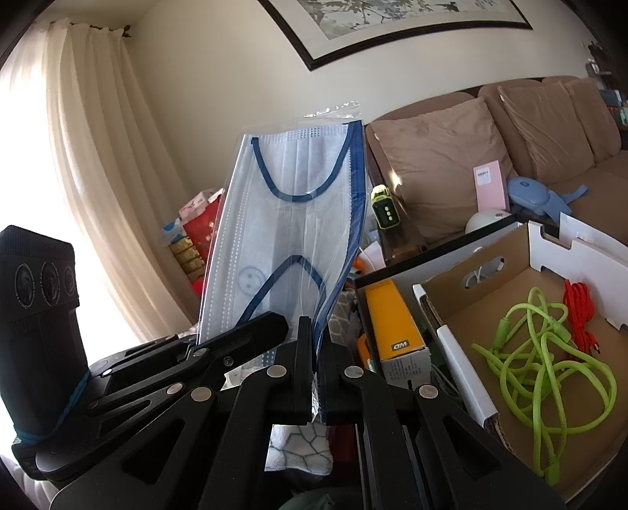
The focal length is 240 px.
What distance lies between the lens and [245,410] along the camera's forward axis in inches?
2.30

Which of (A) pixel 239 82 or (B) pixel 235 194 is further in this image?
(A) pixel 239 82

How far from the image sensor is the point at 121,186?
2.449 feet

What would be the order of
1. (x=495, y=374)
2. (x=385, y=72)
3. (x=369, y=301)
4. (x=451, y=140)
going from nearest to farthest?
1. (x=495, y=374)
2. (x=369, y=301)
3. (x=451, y=140)
4. (x=385, y=72)

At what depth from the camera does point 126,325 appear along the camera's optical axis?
0.632m

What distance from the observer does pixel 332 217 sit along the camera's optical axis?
0.141 m

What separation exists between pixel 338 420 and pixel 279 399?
0.020m

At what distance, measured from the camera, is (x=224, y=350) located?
0.334ft

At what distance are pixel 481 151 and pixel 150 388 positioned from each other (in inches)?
40.88

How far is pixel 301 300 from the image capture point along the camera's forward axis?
0.443 ft

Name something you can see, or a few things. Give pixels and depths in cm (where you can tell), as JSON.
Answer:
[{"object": "yellow carton", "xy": [393, 318], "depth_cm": 21.6}, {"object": "red cable", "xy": [581, 314]}, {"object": "brown sofa", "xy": [451, 157], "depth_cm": 71.1}, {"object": "open cardboard box", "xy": [463, 353], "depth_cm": 13.1}, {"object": "green cable", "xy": [538, 353]}]

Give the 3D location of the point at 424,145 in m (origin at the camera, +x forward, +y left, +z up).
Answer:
(0.754, -0.438, 0.430)

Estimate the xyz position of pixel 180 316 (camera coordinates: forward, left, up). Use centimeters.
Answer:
(84.5, 50.0, -22.1)

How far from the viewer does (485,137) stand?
2.153ft

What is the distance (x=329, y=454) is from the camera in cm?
18.8

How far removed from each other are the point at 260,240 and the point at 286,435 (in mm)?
201

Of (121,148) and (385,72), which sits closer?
(121,148)
